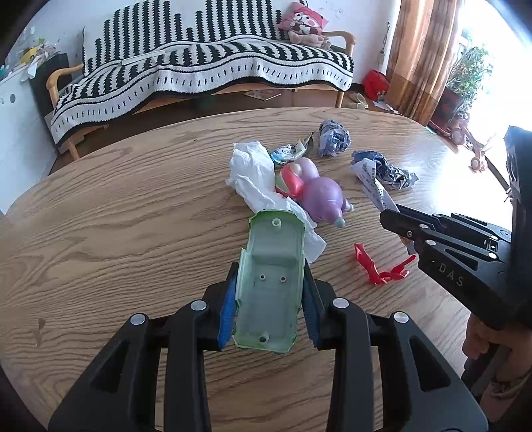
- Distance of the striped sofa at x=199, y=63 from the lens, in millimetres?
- 645 mm
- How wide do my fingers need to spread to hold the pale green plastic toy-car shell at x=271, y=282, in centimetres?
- 3.3 cm
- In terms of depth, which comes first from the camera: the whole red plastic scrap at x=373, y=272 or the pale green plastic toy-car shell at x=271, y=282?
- the pale green plastic toy-car shell
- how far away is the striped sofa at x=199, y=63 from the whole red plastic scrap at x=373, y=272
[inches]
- 36.1 in
